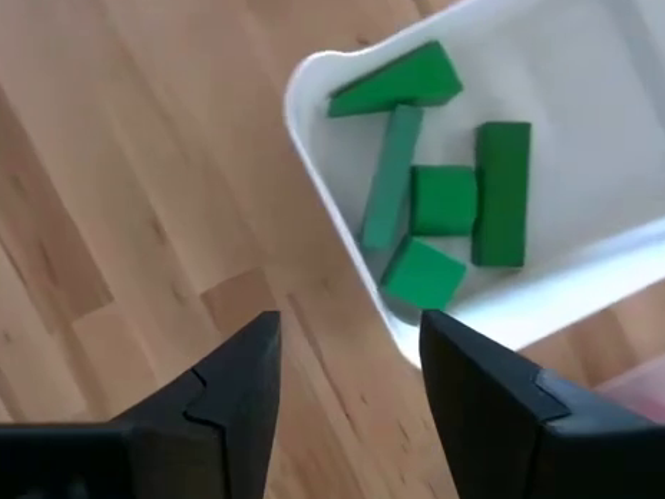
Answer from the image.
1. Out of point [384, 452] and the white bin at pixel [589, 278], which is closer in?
The white bin at pixel [589, 278].
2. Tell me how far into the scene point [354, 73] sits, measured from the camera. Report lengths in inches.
Approx. 8.5 inches.
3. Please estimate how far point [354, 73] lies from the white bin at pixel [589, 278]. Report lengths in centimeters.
Approx. 14.3 centimeters.
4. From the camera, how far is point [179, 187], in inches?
Approx. 10.0 inches.
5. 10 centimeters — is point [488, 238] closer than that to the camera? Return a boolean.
False
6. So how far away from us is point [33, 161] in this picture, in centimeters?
Approx. 24.8 centimeters.
